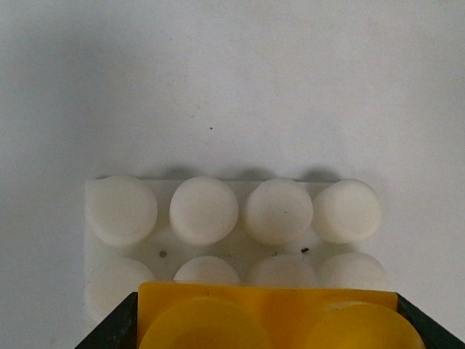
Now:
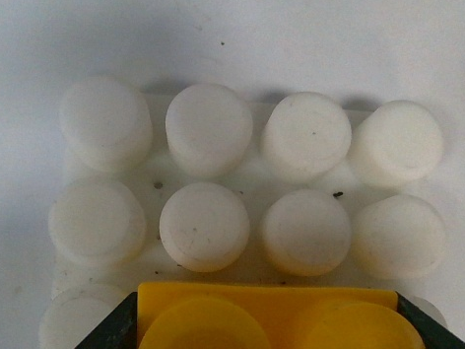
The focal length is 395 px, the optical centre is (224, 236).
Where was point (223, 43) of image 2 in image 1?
[211, 128]
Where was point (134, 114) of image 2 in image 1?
[149, 201]
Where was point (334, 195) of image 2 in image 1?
[302, 252]
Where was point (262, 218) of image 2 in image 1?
[249, 275]
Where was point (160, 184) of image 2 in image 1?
[164, 253]
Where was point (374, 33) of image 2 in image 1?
[328, 116]
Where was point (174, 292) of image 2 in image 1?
moved
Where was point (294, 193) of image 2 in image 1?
[273, 256]
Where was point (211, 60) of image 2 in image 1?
[201, 143]
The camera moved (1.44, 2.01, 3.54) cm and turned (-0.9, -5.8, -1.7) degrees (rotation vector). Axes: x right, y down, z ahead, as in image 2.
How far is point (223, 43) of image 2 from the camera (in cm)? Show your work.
Match in image 1: (211, 128)
Lens distortion: small
Corrected for the turn = (211, 128) rotated by (0.9, 5.8, 1.7) degrees = (254, 121)
Shift in y = 121 - 43 = 78 px
Pixels from centre = 121 - 236 = -115 px
Depth = (focal length × move down - pixels from centre × move ahead) / shift = (395 × 2.01 - (-115) × 3.54) / 78 = (793.95 - (-407.1)) / 78 = 1201.05 / 78 = 15.4 cm
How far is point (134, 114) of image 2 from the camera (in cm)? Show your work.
Match in image 1: (149, 201)
Lens distortion: small
Corrected for the turn = (149, 201) rotated by (0.9, 5.8, 1.7) degrees = (191, 194)
Shift in y = 194 - 114 = 80 px
Pixels from centre = 194 - 236 = -42 px
Depth = (focal length × move down - pixels from centre × move ahead) / shift = (395 × 2.01 - (-42) × 3.54) / 80 = (793.95 - (-148.68)) / 80 = 942.63 / 80 = 11.8 cm
